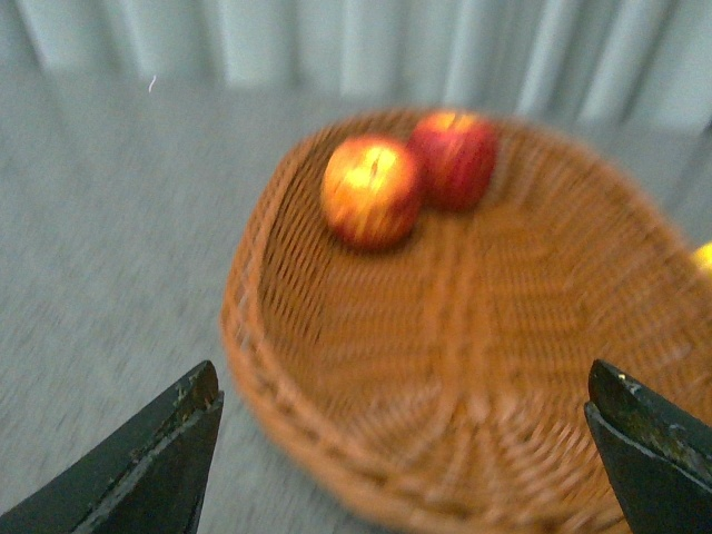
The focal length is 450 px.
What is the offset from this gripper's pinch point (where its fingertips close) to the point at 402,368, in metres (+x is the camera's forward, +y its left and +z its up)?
(0.133, -0.015, -0.029)

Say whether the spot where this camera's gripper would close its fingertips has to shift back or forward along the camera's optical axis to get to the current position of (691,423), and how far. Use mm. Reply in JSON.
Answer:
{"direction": "back", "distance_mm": 24}

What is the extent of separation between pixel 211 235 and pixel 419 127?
17.9cm

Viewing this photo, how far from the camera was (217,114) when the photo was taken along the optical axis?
54.2 cm

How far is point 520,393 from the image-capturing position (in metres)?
0.22

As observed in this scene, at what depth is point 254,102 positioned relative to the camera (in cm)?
57.6

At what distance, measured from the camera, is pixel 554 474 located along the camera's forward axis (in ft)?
0.63

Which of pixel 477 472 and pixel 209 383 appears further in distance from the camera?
pixel 477 472

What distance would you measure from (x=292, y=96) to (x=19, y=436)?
50.6 centimetres

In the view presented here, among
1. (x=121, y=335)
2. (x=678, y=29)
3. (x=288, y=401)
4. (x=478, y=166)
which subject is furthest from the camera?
(x=678, y=29)

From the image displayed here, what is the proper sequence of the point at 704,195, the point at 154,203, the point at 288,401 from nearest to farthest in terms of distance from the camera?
the point at 288,401 < the point at 154,203 < the point at 704,195

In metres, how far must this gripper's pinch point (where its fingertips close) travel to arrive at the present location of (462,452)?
0.12

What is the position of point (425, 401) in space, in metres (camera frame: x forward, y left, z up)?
(0.219, -0.034, -0.063)

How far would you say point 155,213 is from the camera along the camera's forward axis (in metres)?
0.37

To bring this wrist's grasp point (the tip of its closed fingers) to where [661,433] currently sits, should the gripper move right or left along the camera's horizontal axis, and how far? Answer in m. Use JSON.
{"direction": "right", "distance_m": 0.044}

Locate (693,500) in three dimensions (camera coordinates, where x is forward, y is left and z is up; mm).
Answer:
(71, -54, -37)

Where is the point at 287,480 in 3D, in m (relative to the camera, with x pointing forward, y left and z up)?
(0.200, 0.031, -0.094)

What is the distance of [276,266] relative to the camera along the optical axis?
0.24 m

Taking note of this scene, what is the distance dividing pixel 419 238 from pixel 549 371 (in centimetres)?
13.2

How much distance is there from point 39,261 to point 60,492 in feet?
1.05

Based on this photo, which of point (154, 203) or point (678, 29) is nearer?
point (154, 203)

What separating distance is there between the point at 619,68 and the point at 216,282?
1.803ft

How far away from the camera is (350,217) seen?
0.28m

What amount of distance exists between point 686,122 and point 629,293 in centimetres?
46.6

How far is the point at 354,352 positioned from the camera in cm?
24.2

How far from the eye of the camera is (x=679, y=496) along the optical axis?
0.242ft
